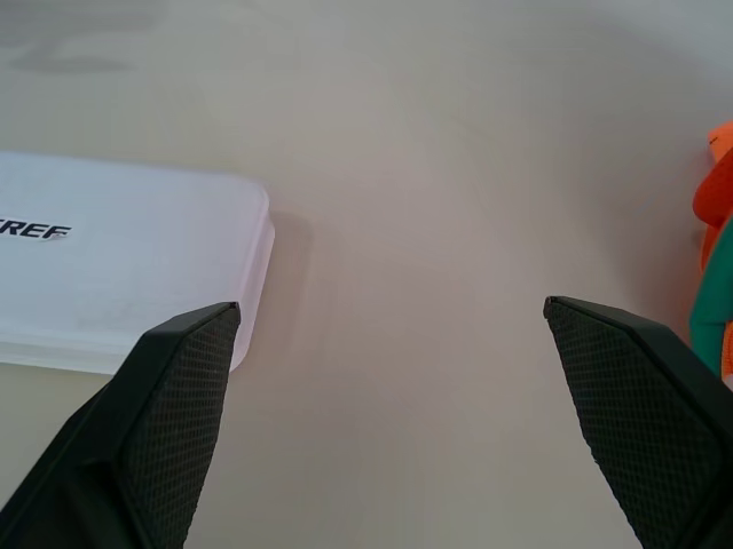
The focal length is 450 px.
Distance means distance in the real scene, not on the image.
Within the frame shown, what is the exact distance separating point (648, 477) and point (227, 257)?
0.143 m

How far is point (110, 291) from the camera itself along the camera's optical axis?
158 millimetres

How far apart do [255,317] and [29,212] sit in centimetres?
9.6

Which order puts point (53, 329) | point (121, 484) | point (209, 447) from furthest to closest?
point (53, 329) > point (209, 447) > point (121, 484)

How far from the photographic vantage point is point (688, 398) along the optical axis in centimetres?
6.0

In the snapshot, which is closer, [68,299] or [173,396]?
[173,396]

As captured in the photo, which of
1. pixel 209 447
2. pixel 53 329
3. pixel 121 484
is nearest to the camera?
pixel 121 484

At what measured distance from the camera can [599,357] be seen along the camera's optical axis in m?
0.080

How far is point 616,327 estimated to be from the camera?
75 millimetres

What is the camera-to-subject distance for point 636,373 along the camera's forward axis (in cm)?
6.9

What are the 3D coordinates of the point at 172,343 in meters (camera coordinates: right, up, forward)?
(-0.030, -0.011, 0.071)

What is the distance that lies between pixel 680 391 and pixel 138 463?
73 millimetres

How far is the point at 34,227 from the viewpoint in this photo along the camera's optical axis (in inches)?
6.67

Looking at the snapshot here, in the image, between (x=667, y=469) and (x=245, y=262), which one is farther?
(x=245, y=262)

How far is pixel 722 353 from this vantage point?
15.5 cm

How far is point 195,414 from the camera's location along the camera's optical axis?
7.6cm

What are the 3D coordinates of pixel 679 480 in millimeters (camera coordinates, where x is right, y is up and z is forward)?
(44, -28, 61)

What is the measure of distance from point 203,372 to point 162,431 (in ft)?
0.056

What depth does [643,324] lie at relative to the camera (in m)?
0.074

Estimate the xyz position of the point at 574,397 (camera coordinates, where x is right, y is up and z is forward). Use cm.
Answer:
(4.3, -2.5, 9.0)

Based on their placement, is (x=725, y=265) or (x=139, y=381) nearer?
(x=139, y=381)
